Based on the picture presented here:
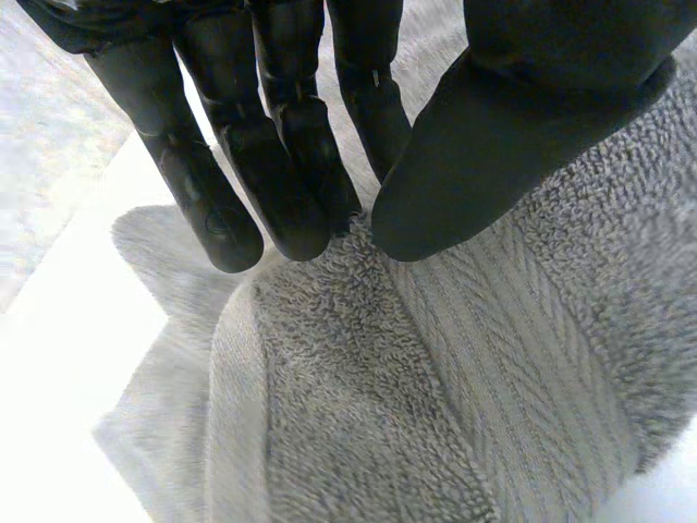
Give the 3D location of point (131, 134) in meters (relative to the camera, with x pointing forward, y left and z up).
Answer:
(0.589, 0.303, 0.181)

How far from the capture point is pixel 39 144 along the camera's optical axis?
0.521m

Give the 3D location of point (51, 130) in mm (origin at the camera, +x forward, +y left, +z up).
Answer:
(527, 370, 168)

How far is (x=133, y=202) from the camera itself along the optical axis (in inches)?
19.24

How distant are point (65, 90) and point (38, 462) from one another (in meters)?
0.434

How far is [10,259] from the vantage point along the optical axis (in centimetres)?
51.9

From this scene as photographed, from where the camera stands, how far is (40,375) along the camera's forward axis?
1.335ft

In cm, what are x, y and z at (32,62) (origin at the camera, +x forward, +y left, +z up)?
(50.3, 37.6, 24.0)

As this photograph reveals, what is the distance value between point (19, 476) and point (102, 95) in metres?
0.454

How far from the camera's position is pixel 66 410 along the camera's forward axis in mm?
361

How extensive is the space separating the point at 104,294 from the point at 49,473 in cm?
16.5

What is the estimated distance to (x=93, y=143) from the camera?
0.560 m

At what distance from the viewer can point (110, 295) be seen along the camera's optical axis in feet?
1.380

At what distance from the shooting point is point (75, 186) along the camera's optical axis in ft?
1.819

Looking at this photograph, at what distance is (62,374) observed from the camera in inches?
15.43
